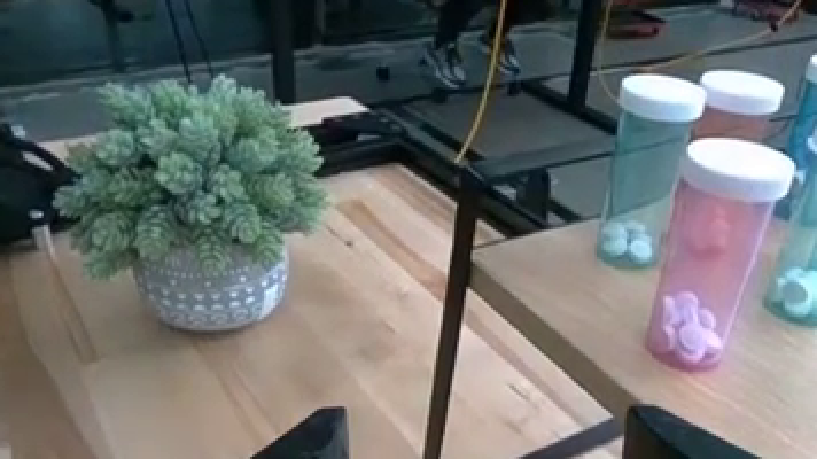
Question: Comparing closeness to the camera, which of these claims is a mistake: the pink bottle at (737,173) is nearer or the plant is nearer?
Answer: the plant is nearer

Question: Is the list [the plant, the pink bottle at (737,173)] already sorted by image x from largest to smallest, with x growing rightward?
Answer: no

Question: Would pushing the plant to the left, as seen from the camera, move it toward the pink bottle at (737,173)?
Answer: no

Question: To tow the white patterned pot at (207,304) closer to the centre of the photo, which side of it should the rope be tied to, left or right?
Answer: right

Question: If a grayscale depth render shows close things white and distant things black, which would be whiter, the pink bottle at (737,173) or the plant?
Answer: the pink bottle

